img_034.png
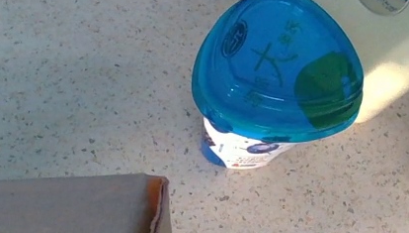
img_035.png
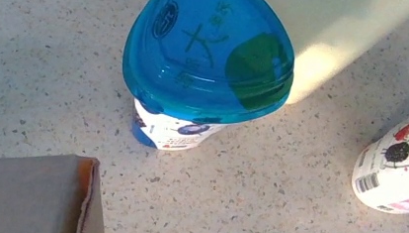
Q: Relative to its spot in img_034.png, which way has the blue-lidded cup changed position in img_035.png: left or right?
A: left
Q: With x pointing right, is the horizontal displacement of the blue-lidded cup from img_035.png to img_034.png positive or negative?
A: positive
